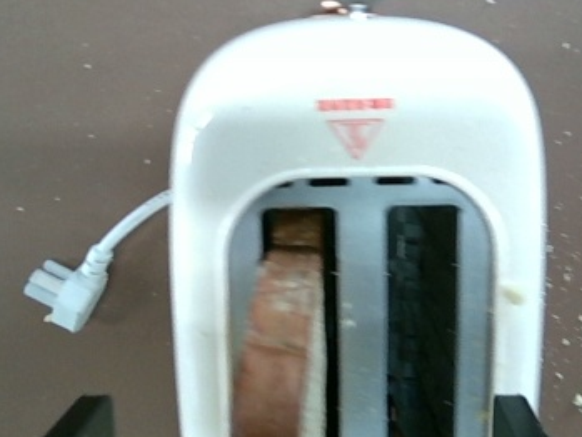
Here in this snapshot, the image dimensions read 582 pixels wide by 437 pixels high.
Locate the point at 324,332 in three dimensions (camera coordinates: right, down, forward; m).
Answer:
(0.012, 0.039, 0.224)

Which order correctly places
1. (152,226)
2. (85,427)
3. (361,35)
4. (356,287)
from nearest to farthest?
(85,427), (361,35), (356,287), (152,226)

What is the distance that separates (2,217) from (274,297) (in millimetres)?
254

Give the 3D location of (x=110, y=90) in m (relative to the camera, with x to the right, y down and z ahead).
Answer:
(-0.099, -0.071, 0.364)

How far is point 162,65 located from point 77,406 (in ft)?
0.80

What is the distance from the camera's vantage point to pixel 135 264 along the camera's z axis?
38.8 cm

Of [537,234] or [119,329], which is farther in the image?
[119,329]

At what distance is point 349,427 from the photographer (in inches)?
9.29

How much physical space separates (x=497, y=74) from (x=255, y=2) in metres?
0.18

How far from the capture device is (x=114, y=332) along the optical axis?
39.9 cm

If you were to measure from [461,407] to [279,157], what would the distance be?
0.11 m

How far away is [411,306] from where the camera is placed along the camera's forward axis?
0.757 ft

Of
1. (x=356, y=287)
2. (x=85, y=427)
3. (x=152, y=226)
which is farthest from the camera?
(x=152, y=226)

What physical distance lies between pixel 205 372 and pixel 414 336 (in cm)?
7.4

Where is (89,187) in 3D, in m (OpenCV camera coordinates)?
(-0.114, -0.018, 0.378)

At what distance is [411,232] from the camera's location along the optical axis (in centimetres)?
22.3

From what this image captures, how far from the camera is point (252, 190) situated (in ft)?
0.68

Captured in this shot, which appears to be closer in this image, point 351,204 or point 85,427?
point 85,427

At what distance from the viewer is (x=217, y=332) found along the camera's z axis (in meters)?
0.22

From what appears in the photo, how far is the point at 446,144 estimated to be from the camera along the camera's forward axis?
0.20m

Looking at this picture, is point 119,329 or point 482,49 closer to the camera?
point 482,49

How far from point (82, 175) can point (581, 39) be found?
11.57 inches

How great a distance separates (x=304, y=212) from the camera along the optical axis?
22.3cm
